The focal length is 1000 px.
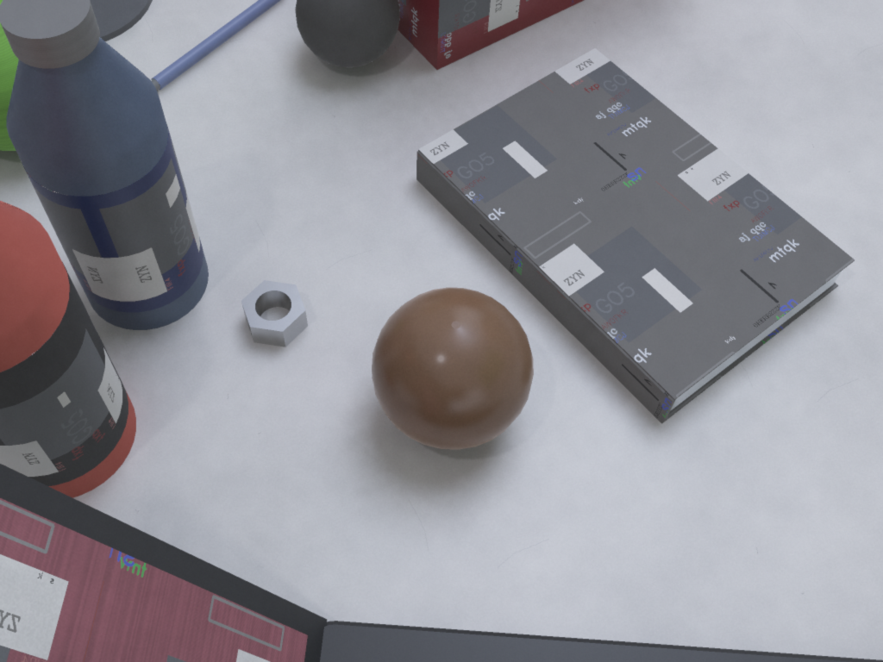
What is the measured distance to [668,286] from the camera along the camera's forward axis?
1.479 ft

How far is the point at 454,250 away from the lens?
0.485 meters

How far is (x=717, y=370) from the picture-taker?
44.5 cm

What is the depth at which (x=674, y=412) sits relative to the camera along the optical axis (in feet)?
1.444

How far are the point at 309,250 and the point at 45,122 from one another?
0.154m

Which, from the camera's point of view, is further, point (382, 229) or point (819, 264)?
point (382, 229)

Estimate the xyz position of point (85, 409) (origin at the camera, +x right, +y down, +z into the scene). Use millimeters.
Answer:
(-134, 30, 375)

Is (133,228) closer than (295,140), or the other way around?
(133,228)

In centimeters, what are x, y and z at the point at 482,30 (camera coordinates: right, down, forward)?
(2.3, -16.5, 54.8)

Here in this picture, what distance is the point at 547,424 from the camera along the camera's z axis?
0.436 m

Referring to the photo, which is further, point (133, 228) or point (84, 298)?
point (84, 298)

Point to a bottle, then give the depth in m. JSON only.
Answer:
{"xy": [103, 165], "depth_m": 0.364}

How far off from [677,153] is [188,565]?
1.016ft

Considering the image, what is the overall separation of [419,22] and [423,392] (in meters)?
0.248

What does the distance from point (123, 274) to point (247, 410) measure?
7.8 cm

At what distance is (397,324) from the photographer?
1.293 ft

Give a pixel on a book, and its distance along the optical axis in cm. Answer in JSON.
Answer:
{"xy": [631, 228], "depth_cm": 46.8}

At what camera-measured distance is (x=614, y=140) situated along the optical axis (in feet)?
1.631

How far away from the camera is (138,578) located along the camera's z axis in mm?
302
